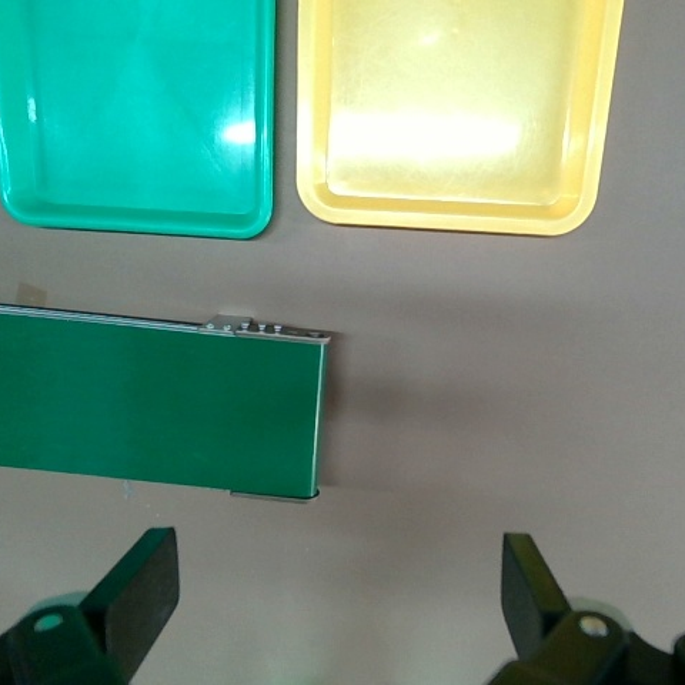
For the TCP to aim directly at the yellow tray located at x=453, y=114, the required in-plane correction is 8 cm to the right and 23 cm up.
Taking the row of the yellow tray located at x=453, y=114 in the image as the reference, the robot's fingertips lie below it.
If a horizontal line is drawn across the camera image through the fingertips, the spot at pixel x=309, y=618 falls below it.
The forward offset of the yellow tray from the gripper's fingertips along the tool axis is 36 cm.
